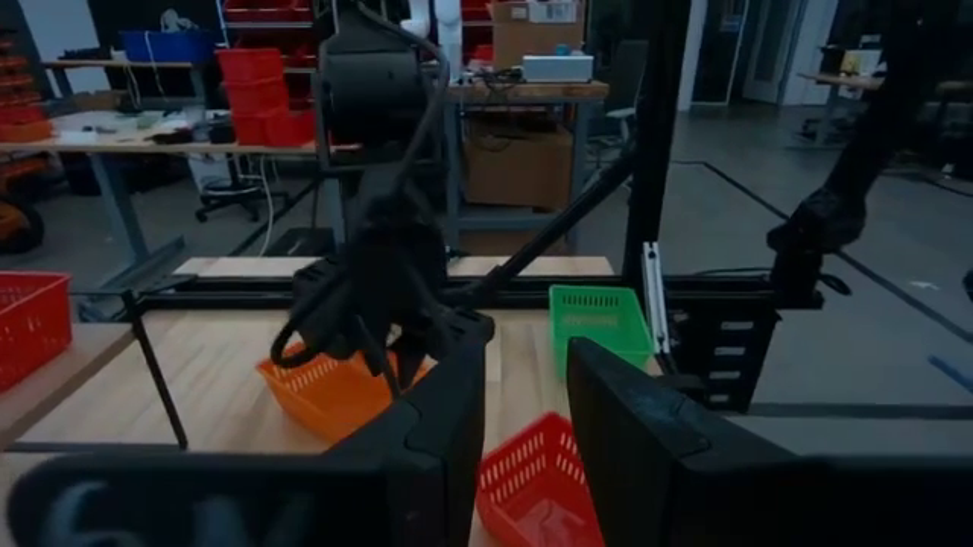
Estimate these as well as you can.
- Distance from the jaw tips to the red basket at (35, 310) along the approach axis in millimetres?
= 235
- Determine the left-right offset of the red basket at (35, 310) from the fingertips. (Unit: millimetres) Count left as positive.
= +349
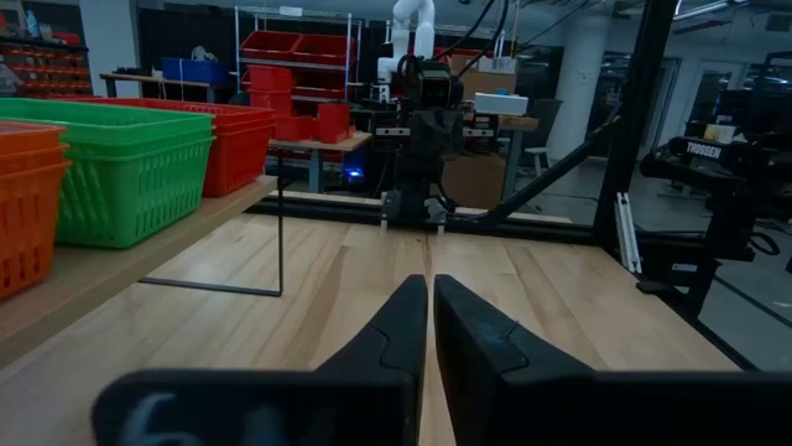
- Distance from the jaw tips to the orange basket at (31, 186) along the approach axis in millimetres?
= 72
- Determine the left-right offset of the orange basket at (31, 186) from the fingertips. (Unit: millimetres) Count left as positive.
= +171
